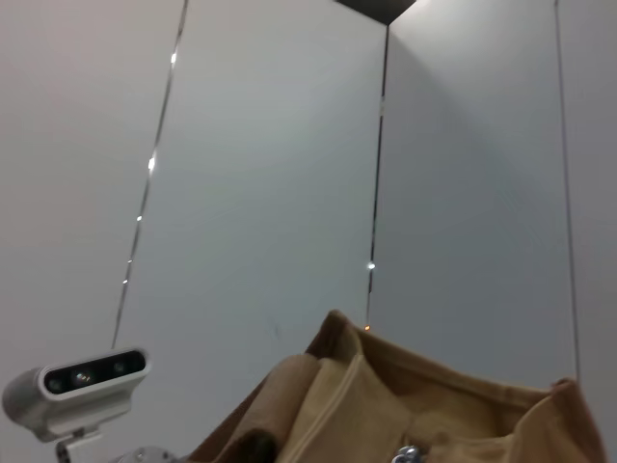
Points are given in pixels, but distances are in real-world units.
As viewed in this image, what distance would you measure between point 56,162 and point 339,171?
0.445 meters

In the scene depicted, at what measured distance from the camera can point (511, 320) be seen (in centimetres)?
72.6

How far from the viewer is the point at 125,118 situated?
2.776 feet

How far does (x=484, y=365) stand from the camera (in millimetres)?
744

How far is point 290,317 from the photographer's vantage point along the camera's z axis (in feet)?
2.966

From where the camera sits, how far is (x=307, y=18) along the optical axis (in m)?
1.040

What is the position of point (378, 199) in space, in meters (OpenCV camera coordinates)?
(0.112, -0.059, 1.026)

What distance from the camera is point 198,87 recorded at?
2.989 feet

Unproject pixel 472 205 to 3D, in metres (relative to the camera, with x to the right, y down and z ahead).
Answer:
(0.223, -0.038, 0.829)

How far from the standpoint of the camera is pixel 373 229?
39.97 inches

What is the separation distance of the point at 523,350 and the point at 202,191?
497 millimetres

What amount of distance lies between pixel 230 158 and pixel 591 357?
56.9cm

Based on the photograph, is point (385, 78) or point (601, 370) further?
point (385, 78)

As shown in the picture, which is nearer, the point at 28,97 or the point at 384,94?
the point at 28,97

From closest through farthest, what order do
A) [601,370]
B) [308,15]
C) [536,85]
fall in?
[601,370] < [536,85] < [308,15]

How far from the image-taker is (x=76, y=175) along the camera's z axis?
2.621 feet

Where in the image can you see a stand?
[81, 444]

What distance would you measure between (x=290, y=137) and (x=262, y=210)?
0.465ft
